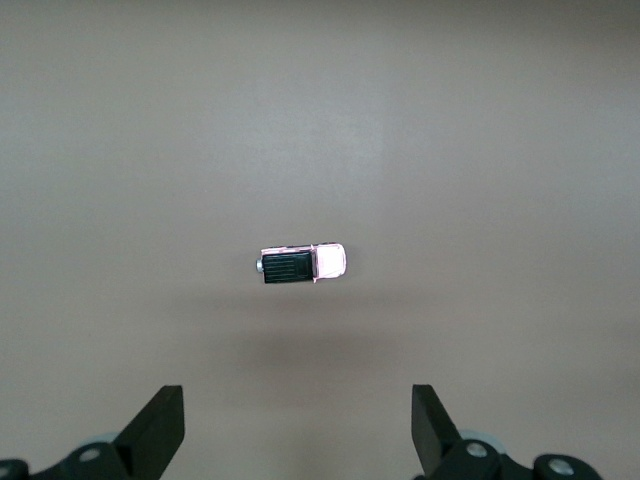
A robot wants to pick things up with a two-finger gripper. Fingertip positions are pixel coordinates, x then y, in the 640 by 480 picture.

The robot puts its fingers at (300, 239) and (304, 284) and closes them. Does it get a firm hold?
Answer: Yes

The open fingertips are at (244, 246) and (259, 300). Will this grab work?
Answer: No

